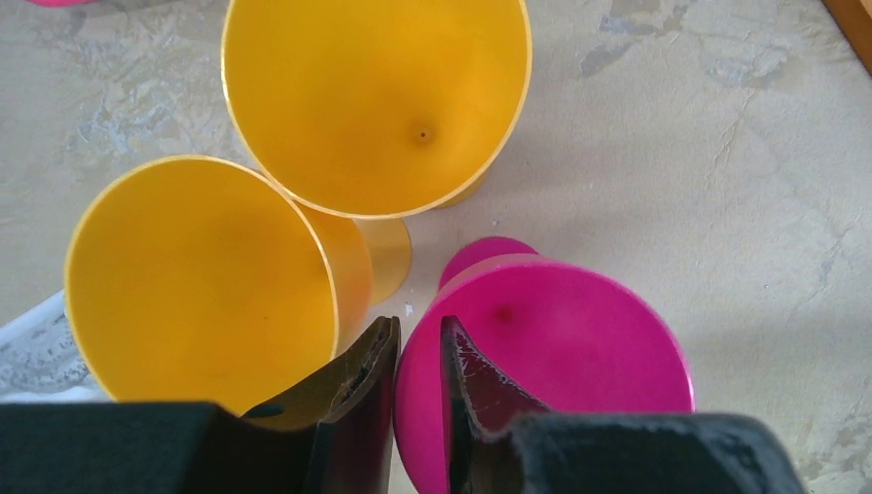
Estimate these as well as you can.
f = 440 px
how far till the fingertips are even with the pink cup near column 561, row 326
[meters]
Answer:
About 0.009 meters, forward only.
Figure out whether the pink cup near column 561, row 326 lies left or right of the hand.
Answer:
Right, as far as I can tell.
